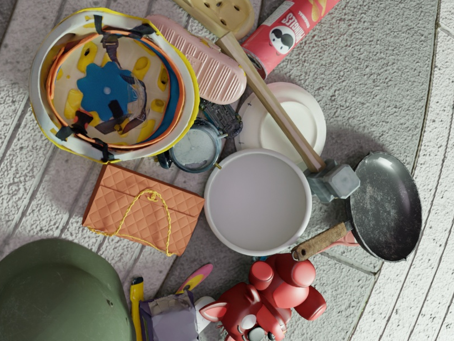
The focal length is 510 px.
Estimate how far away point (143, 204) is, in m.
0.793
